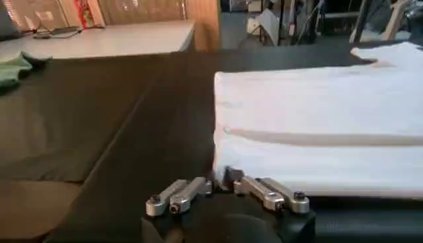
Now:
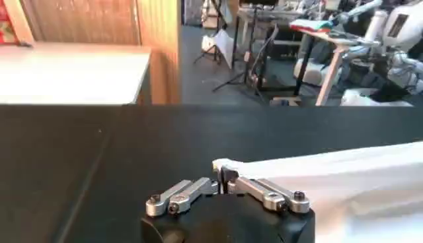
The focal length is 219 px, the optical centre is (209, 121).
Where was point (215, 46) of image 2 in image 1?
[260, 26]
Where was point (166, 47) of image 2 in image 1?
[207, 16]
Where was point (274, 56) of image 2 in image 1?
[326, 31]
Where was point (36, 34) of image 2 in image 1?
[106, 20]
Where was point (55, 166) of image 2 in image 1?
[128, 82]
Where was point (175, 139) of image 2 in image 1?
[211, 67]
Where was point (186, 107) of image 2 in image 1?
[222, 50]
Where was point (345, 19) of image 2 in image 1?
out of view
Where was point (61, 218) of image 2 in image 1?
[134, 102]
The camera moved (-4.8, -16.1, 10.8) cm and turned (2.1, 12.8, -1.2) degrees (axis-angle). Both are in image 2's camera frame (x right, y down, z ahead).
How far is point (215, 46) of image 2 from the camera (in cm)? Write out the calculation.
In image 1: (260, 26)
Lens distortion: small
With the camera's turn undone = (260, 26) rotated by (-2.1, -12.8, 1.2) degrees = (212, 38)
Disparity in y = 38 - 46 = -8 px, too small to triangulate
Estimated depth ≈ 348.0 cm
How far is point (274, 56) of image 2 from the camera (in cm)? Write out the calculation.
In image 1: (326, 31)
Lens distortion: small
With the camera's turn undone = (326, 31) rotated by (-2.1, -12.8, 1.2) degrees = (269, 49)
Disparity in y = 49 - 56 = -7 px, too small to triangulate
Estimated depth ≈ 406.5 cm
